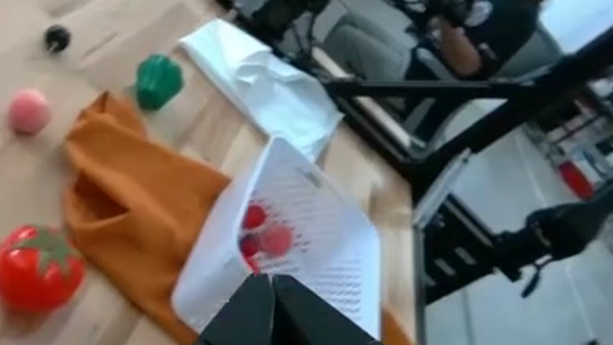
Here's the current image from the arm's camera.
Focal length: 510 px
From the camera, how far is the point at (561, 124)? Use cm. 660.5 centimetres
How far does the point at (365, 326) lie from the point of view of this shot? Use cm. 41.6 centimetres
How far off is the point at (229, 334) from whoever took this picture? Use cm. 7.4 centimetres
